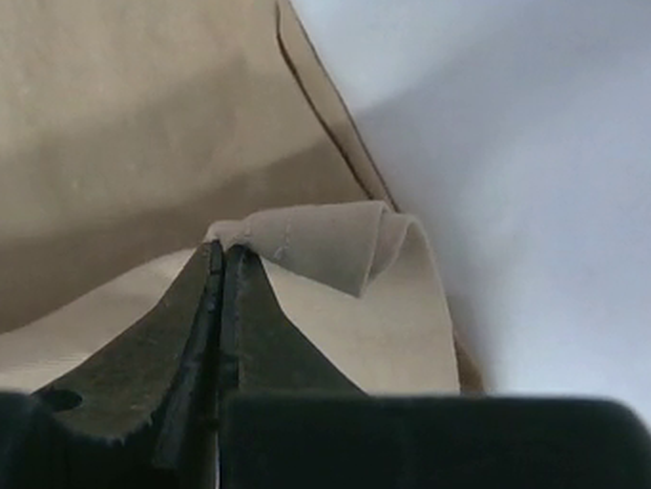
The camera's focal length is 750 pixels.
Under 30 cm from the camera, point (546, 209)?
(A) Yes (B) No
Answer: (A)
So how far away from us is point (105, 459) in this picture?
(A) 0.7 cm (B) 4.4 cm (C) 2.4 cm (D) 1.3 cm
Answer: (B)
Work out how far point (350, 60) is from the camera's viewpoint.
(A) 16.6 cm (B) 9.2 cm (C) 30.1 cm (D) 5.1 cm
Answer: (A)
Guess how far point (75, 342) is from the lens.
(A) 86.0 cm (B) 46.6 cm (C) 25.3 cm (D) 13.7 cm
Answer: (C)
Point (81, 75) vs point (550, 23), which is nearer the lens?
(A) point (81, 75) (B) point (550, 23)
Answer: (B)
